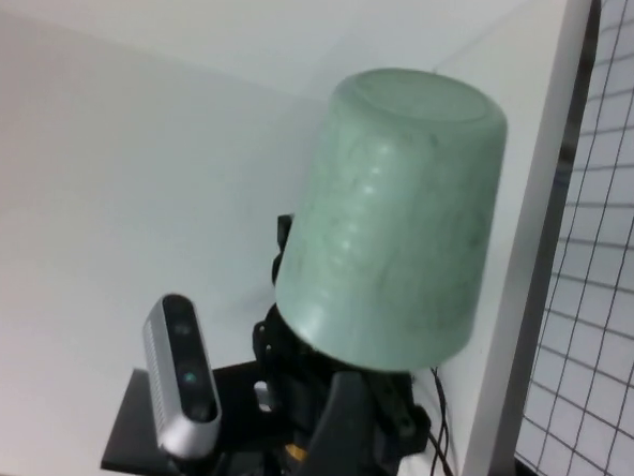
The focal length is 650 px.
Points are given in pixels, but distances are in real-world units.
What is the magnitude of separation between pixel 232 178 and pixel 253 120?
5.38 inches

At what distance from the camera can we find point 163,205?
139.7cm

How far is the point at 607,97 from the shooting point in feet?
2.126

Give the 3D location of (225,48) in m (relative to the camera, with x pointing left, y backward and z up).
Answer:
(0.188, -1.330, 0.388)

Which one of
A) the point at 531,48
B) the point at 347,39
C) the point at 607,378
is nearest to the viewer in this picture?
the point at 607,378

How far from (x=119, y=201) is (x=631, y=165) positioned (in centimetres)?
104.8

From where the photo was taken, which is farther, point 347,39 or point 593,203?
point 347,39

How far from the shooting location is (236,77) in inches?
56.00

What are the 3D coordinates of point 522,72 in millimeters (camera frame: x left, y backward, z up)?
(-264, -849, 214)

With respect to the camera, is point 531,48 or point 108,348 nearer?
point 531,48

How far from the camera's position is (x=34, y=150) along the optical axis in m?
1.318

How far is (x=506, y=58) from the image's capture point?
0.904 meters

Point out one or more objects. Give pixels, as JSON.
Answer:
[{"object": "cup", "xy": [396, 223]}]

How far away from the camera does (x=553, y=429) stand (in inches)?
24.84

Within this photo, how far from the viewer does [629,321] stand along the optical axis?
55.5 centimetres

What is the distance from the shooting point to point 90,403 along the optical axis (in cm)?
136.6

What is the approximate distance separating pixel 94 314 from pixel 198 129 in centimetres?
45.5
